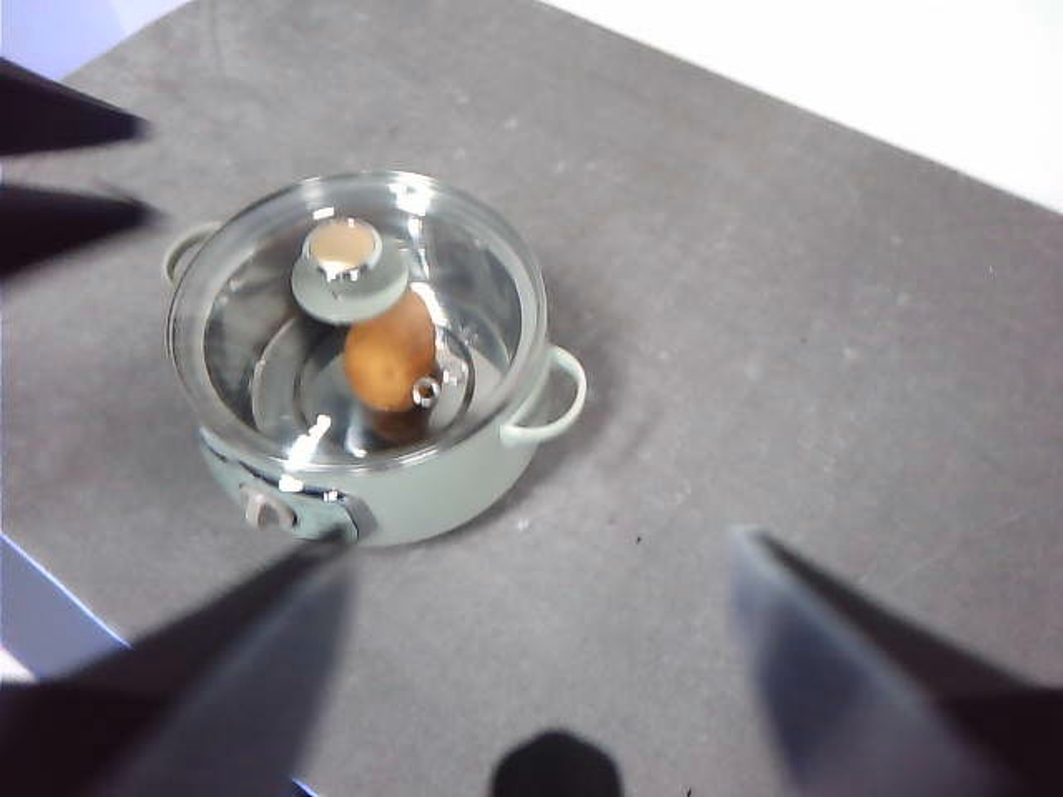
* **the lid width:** 0.235 m
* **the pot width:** 0.233 m
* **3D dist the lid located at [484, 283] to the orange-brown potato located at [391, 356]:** 0.090 m
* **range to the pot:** 0.474 m
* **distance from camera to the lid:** 0.541 m
